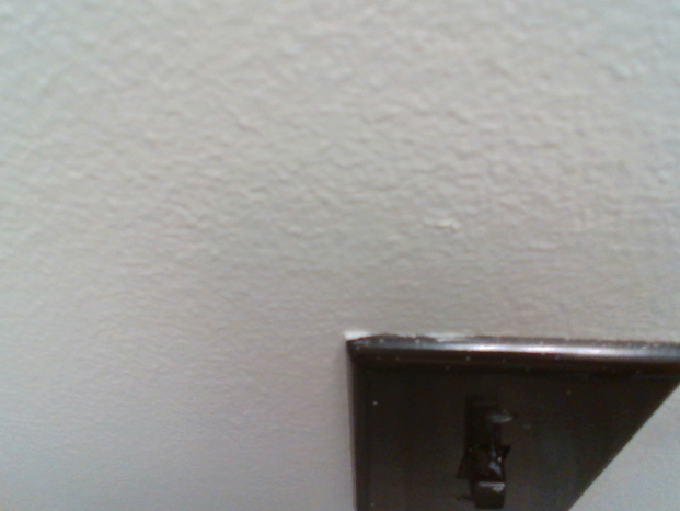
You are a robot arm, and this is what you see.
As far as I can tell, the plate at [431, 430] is 16 cm from the camera.
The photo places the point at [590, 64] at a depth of 8 cm.
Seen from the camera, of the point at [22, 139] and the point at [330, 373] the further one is the point at [330, 373].
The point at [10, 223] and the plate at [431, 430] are 10 cm apart.
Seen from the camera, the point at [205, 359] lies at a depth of 15 cm.
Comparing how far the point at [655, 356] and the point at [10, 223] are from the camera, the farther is the point at [655, 356].
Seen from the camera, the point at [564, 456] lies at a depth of 17 cm.
